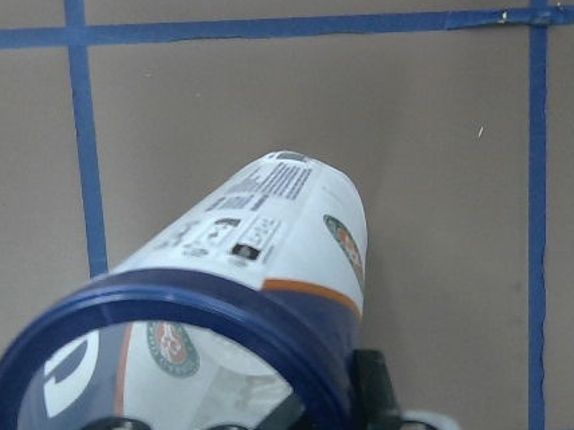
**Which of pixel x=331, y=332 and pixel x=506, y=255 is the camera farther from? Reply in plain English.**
Pixel x=506, y=255 is deeper.

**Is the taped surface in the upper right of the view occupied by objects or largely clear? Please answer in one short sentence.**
The surface there is largely clear.

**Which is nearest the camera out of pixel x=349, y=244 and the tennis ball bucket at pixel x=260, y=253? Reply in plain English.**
It's the tennis ball bucket at pixel x=260, y=253.

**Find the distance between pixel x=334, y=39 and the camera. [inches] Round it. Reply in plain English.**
The depth is 13 inches.

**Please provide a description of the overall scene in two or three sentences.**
A cylindrical container in white and dark blue, with an orange stripe and printed markings, occupies the lower left of the view. Behind it is a plain grey-brown surface marked with straight strips of blue tape. Dark parts of the gripper are partly visible at the bottom edge.

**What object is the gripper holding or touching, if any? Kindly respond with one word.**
Canister

